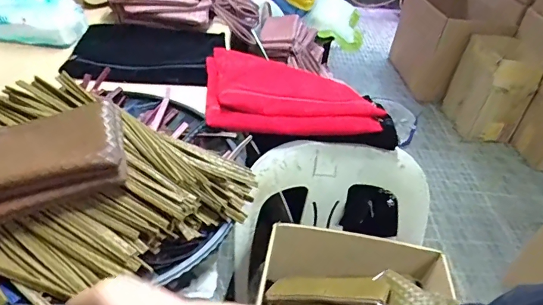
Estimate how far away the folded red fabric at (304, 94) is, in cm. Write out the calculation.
Endpoints: (207, 84), (383, 127)
True size: about 36.2 cm
Size in the image = sqrt((383 - 207)^2 + (127 - 84)^2) = 181 px
Focal length: about 410 px
Distance = focal length * true size / size in the image = 410 * 36.2 / 181 = 82.0 cm
